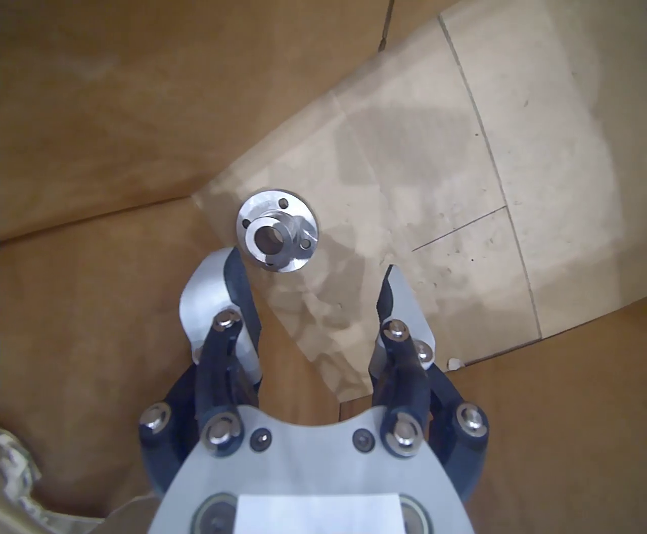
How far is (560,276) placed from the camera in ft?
0.55

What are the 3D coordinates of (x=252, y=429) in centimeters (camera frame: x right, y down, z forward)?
(-1.7, 4.3, 6.3)

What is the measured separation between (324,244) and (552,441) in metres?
0.21

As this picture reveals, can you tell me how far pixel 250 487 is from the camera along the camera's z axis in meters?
0.05

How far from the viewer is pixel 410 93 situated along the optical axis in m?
0.14

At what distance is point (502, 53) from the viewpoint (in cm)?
12.5

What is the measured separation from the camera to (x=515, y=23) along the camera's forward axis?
11.7 cm

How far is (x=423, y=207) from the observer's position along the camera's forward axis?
16.8 centimetres

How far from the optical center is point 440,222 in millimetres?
170

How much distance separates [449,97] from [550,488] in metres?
0.25

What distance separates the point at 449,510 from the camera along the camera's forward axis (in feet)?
0.17

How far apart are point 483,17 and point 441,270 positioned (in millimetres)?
156

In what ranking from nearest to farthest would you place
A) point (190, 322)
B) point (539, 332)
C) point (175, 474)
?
point (175, 474)
point (190, 322)
point (539, 332)

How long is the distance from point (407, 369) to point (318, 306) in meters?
0.14

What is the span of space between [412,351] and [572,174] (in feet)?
0.56

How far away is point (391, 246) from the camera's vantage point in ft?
0.60

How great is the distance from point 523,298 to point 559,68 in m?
0.15

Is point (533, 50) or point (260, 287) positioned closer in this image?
point (533, 50)

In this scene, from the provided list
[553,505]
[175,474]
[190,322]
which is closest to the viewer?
[175,474]

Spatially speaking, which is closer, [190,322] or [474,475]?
[474,475]

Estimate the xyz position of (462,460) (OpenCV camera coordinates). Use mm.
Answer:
(40, 52, 62)

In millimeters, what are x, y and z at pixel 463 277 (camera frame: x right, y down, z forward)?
(115, 6, 184)

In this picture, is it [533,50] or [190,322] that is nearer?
[190,322]
